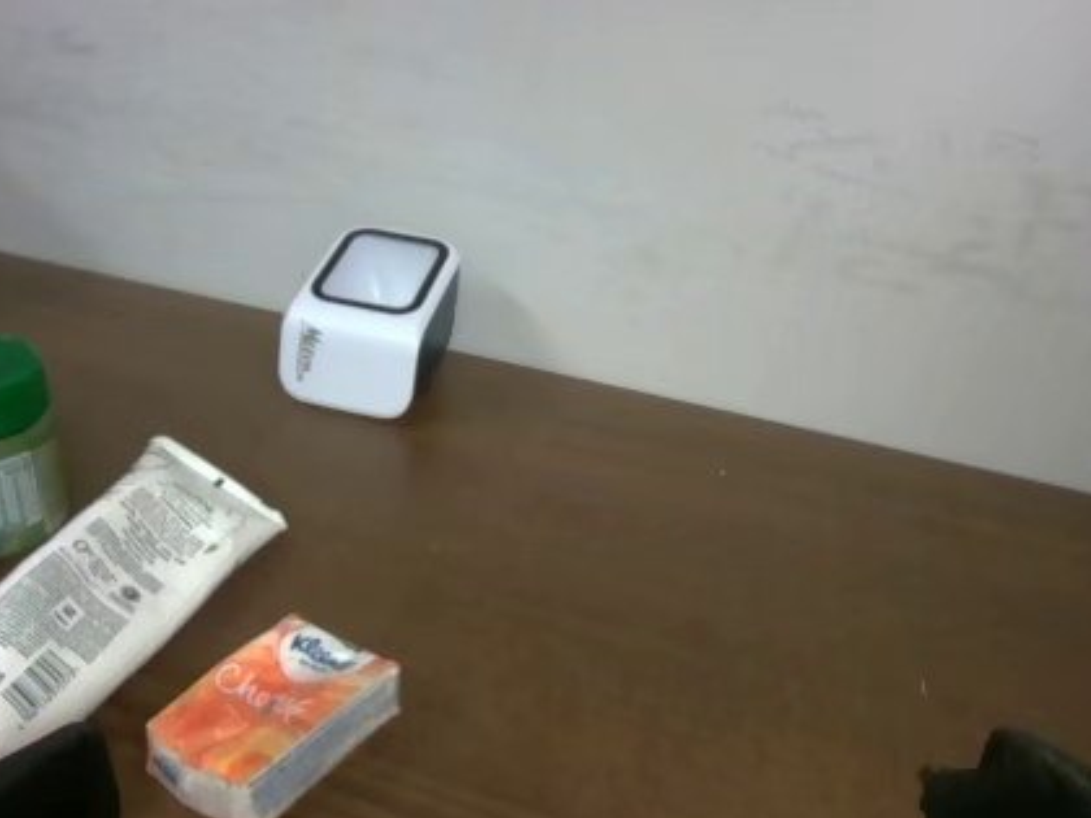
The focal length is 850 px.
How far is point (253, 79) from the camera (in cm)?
59.9
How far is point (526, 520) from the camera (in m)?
0.460
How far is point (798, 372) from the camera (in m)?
0.594
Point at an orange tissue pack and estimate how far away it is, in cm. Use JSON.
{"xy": [276, 712], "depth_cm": 28.5}
